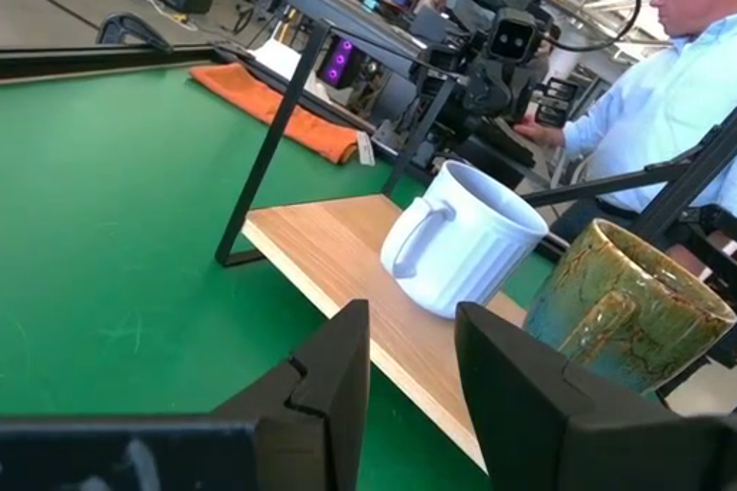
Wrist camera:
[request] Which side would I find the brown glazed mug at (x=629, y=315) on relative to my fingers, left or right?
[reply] Right
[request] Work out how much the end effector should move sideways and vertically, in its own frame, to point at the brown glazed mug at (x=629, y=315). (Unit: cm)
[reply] Right by 13.3 cm, then down by 7.1 cm
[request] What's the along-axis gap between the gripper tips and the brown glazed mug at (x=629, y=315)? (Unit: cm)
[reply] 13.0 cm
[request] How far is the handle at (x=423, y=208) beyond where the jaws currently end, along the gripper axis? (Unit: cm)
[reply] 18.7 cm
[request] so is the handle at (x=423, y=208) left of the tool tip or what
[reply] No
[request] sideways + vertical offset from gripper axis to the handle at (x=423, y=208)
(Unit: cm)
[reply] Right by 2.1 cm, then down by 2.6 cm
